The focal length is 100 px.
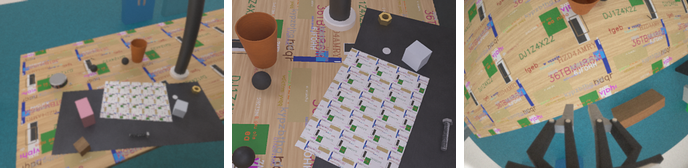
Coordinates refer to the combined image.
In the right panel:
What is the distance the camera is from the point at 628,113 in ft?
3.877

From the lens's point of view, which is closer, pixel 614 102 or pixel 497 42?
pixel 497 42

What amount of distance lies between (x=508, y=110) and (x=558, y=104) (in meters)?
0.242

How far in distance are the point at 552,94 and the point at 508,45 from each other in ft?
0.794

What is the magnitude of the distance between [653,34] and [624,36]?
0.136 metres

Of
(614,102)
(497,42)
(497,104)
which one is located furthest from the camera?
(614,102)

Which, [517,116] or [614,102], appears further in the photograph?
[614,102]

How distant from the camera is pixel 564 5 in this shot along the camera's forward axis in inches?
10.50

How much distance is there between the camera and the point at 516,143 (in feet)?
5.728

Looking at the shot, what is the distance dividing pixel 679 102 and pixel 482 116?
2.983 m

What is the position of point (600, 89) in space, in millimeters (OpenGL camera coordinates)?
(87, -21, -363)

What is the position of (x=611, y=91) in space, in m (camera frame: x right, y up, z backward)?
(0.129, -0.027, -0.366)

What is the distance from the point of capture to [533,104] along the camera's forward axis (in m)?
0.381

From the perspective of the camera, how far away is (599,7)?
270mm

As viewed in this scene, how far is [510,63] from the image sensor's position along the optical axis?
32.6 centimetres

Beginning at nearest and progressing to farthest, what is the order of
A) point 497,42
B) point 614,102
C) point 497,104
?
point 497,42, point 497,104, point 614,102

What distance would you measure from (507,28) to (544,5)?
153 mm

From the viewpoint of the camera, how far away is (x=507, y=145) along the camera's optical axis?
1.799 m

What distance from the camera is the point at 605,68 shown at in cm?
33.8

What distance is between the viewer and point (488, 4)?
234mm

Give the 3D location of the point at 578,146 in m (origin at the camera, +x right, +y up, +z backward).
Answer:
(0.046, -1.153, -1.713)

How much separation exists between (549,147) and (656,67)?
6.835 ft
